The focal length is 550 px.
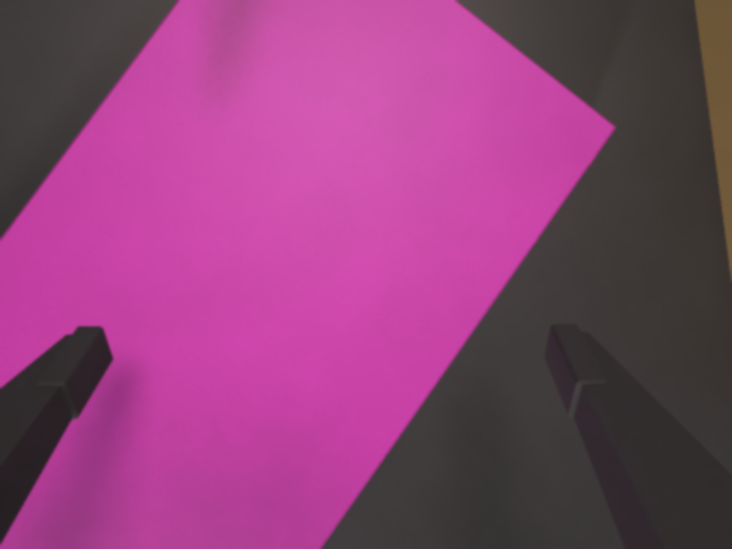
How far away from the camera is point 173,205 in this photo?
15.3 cm

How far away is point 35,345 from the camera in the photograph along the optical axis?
0.494 feet

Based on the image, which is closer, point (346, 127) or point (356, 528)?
point (346, 127)

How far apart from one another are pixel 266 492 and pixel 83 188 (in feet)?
0.33

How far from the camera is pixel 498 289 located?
0.16 metres

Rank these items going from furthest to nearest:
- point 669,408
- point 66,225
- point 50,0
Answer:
point 669,408, point 50,0, point 66,225

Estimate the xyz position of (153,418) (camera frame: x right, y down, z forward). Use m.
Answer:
(-0.060, 0.041, 0.154)

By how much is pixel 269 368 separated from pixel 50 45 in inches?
4.83

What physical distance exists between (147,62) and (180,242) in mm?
51

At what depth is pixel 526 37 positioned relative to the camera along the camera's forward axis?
0.19 m

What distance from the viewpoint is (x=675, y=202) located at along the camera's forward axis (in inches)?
7.60

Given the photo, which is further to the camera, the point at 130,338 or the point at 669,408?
the point at 669,408

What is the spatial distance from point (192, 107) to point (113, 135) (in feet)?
0.07

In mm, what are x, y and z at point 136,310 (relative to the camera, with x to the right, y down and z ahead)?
(-64, 10, 153)

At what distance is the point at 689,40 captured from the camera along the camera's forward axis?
0.630 ft

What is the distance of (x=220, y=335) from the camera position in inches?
6.12

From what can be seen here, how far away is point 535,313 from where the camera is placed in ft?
0.62
